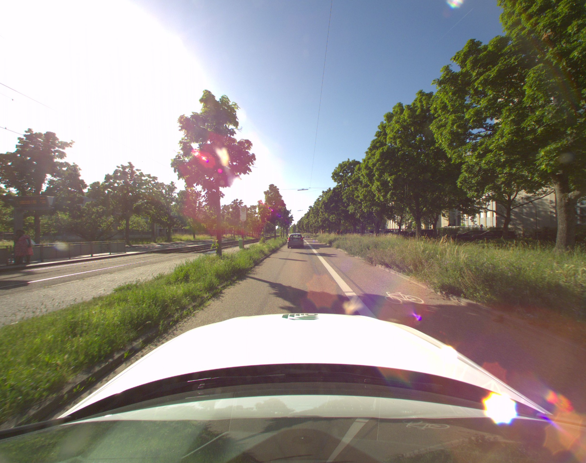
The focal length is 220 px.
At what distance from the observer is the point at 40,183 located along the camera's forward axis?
22.7 meters

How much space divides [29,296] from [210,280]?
3818 mm

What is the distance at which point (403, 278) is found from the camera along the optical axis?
6.96 metres

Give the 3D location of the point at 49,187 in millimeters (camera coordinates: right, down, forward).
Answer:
(-28773, -4923, 25438)

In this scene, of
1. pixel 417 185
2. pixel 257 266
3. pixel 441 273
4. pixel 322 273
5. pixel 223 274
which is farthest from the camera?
pixel 417 185

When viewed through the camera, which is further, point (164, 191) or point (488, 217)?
point (488, 217)

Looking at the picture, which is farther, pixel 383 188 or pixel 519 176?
pixel 383 188

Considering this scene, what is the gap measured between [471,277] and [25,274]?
14.9 metres

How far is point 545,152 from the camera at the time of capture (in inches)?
265

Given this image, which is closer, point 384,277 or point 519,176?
point 384,277

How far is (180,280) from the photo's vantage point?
20.3 ft

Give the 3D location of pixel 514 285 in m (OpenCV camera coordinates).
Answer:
(4.06, 1.01, 4.09)

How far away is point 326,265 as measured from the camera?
406 inches

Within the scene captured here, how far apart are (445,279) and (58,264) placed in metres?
16.9

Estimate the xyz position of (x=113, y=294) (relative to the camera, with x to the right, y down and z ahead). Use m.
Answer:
(-3.76, 1.30, 4.48)

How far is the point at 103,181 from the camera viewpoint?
111 ft

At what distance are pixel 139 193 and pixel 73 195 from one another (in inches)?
415

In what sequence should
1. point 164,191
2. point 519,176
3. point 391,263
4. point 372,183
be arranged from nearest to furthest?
1. point 391,263
2. point 519,176
3. point 372,183
4. point 164,191

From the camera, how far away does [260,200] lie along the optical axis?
65.4 ft

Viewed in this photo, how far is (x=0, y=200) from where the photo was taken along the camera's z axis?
20076mm

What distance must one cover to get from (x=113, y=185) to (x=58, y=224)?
28.7 ft

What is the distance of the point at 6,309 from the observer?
13.5 feet

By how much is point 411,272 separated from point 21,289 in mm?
11419
